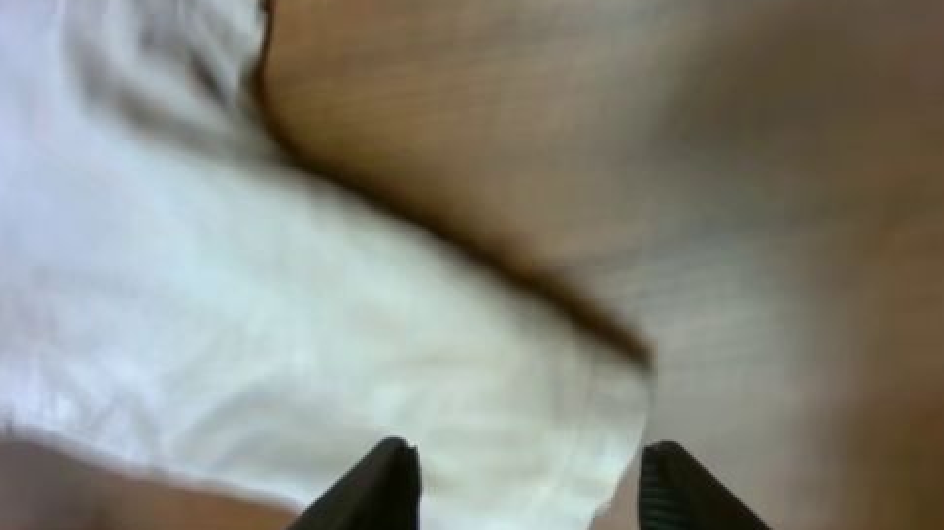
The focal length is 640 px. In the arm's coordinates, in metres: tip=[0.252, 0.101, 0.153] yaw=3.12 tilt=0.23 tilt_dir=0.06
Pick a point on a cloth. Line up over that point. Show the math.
Cloth: pixel (180, 320)
Going straight down, the gripper lands at: (630, 149)
Offset right in the picture ~ -0.230 m
Offset up in the picture ~ -0.113 m
Picture right, in the arm's axes = (cos(yaw), sin(yaw)) = (cos(3.12), sin(3.12)) = (-1.000, 0.022)
Picture up, in the arm's axes = (-sin(yaw), cos(yaw)) = (-0.022, -1.000)
Move = offset right * picture right + offset up * picture up = -0.230 * (-1.000, 0.022) + (-0.113) * (-0.022, -1.000) = (0.232, 0.108) m
New position = tip + move = (0.252, 0.101) + (0.232, 0.108) = (0.484, 0.209) m
Distance to move = sqrt(0.232**2 + 0.108**2) = 0.256 m
Lined up to begin with (within 0.02 m)? 0.256 >= 0.02, so no
